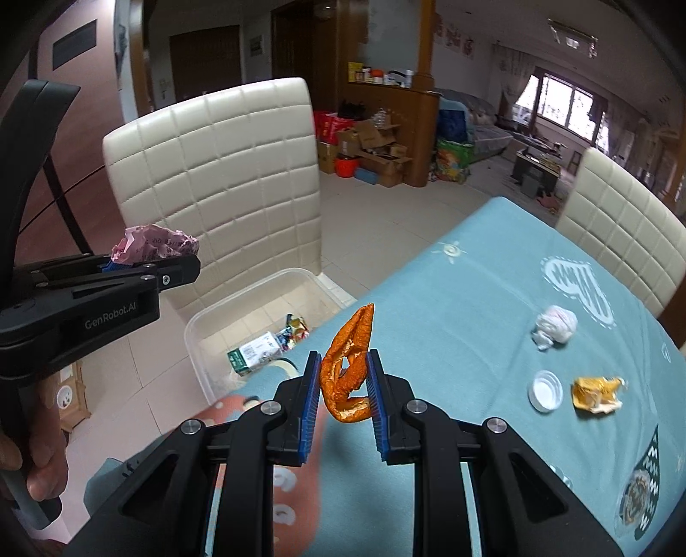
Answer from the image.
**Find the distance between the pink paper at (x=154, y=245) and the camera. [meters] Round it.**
~0.13 m

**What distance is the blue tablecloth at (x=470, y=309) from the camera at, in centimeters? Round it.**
~26 cm

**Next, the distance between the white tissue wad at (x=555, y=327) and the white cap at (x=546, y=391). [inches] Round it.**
~3 in

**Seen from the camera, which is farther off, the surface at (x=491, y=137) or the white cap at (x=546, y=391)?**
the surface at (x=491, y=137)

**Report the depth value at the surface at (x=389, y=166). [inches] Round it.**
~77 in

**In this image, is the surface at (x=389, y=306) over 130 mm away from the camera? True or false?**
true

